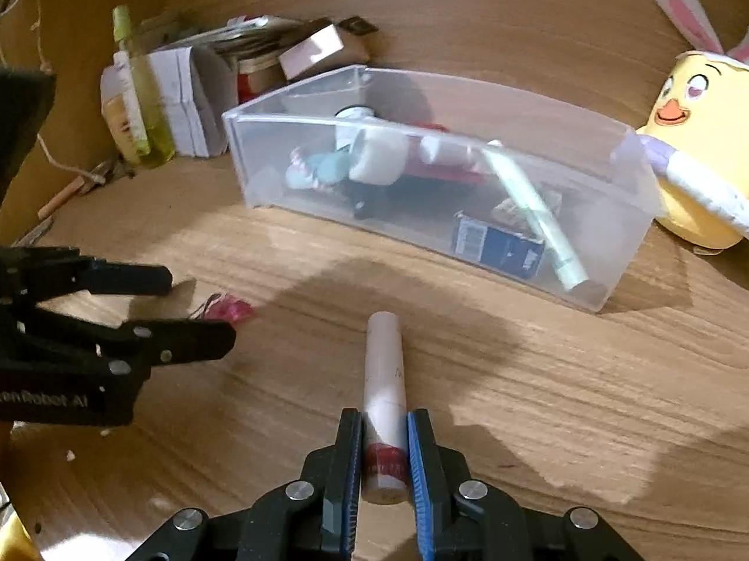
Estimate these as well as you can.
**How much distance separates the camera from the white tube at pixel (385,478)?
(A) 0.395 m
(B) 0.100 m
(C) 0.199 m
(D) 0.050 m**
B

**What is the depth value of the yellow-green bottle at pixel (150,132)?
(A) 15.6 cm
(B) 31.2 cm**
B

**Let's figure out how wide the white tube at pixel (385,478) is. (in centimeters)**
1.4 cm

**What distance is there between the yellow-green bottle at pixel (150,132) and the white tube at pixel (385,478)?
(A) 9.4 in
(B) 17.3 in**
B

